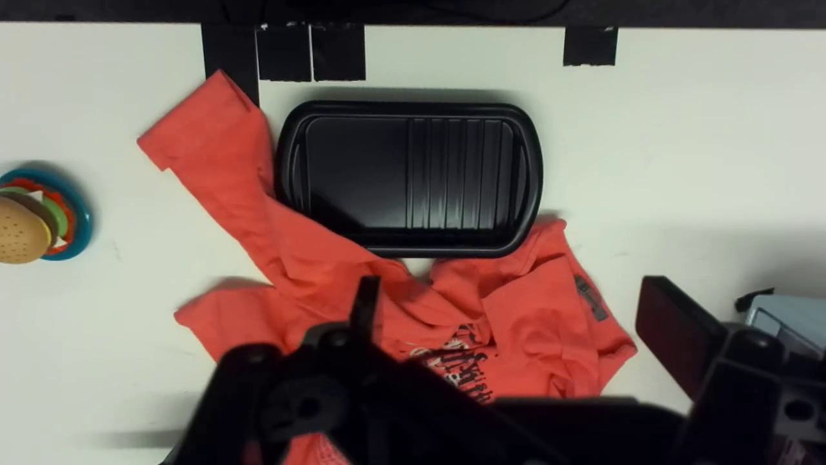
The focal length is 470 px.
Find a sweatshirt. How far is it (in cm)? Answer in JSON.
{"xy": [535, 309], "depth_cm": 50.9}
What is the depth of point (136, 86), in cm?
45.3
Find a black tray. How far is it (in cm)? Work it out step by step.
Location: (361, 172)
Opposite edges: (275, 178), (543, 181)
Apparent span = √((543 - 275)² + (181 - 178)²) = 268 px
Real span ≈ 25.6 cm
Depth = focal length · real span / apparent span = 470 · 25.6 / 268 = 44.9 cm
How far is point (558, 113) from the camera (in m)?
0.466
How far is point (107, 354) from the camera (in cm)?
54.3
